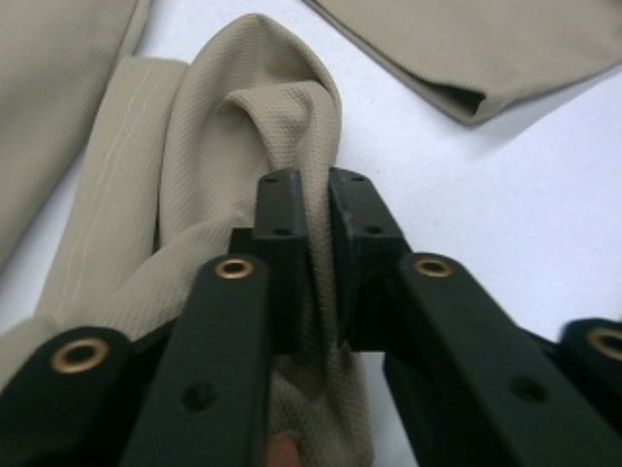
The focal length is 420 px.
Measured from the camera, the spot at pixel 55,380 is 5.4 centimeters away.
Measured from the camera, the spot at pixel 601,401 is 5.5 centimeters away.
Measured from the camera, the spot at pixel 117,230 is 10.1 centimeters away.
Measured from the camera, the spot at pixel 179,349 is 5.7 centimeters away.
Measured from the camera, the spot at pixel 290,197 is 9.1 centimeters away.
